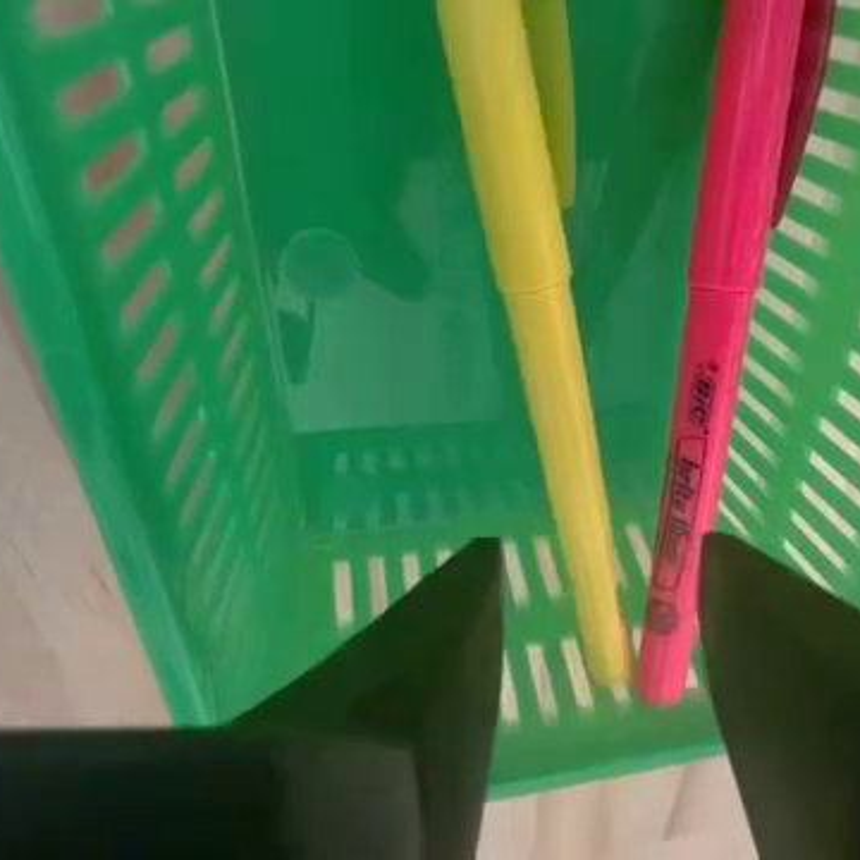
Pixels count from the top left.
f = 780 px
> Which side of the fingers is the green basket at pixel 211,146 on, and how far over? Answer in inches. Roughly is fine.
left: 2 inches
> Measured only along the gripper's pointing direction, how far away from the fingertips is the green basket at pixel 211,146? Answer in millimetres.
around 16 millimetres
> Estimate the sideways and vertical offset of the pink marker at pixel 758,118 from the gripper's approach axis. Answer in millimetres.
right: 18 millimetres, up: 59 millimetres
